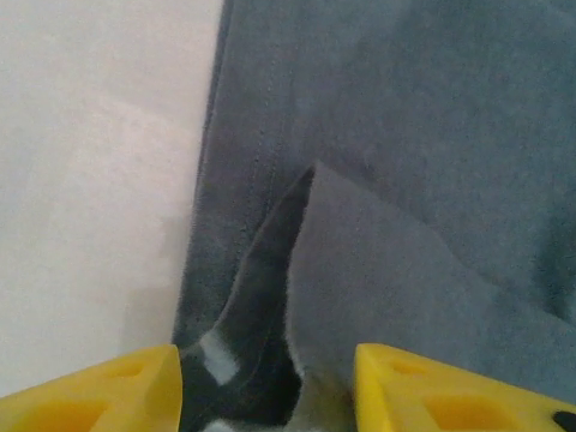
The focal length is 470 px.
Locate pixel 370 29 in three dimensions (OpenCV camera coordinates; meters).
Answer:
(0.027, -0.061, 0.153)

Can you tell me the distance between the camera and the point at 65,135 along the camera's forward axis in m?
0.136

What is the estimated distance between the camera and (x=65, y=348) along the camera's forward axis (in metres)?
0.134

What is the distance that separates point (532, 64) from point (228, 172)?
4.31 inches

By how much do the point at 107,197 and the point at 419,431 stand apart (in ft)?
0.353

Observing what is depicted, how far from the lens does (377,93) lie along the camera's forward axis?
0.499ft

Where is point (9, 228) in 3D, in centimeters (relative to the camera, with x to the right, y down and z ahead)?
(-8.1, 0.4, 13.2)

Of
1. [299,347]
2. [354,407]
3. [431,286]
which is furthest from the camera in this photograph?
[431,286]

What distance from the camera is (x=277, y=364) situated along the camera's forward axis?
136 mm

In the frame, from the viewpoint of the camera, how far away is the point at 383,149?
0.498 feet

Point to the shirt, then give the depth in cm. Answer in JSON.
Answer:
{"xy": [451, 84], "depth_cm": 15.7}

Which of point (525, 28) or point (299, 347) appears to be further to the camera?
point (525, 28)

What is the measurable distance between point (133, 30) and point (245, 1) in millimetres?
36

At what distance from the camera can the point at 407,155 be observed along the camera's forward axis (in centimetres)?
15.3

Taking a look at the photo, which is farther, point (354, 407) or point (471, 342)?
point (471, 342)

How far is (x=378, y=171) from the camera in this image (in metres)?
0.151

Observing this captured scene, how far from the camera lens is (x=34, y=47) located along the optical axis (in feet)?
0.443
